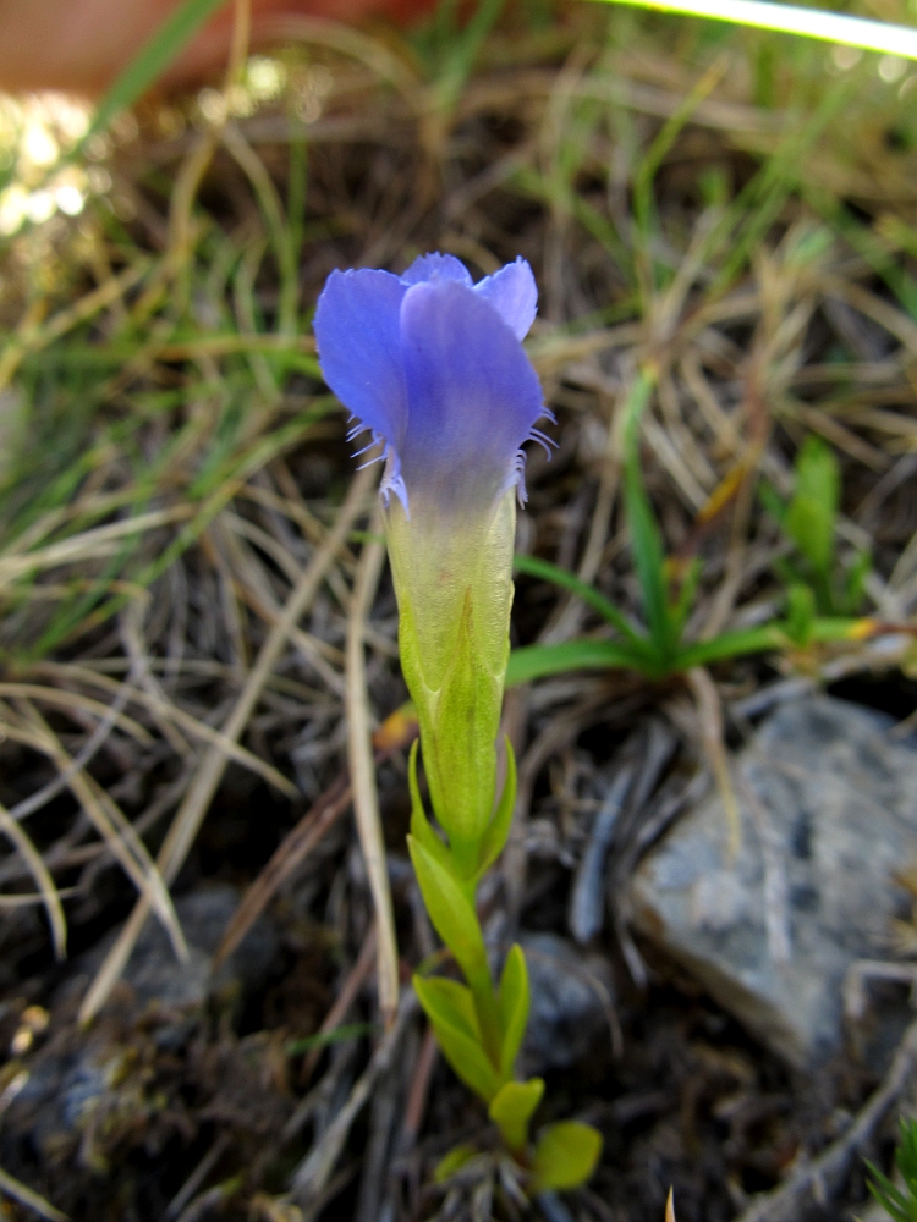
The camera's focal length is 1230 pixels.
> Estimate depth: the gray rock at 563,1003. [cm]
11.0
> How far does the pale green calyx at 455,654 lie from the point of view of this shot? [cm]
8.7
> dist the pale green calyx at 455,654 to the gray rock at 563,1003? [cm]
4.1
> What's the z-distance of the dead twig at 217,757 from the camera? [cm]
12.4
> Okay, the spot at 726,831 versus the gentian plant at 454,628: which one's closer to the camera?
gentian plant at 454,628
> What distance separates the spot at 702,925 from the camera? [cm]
11.1
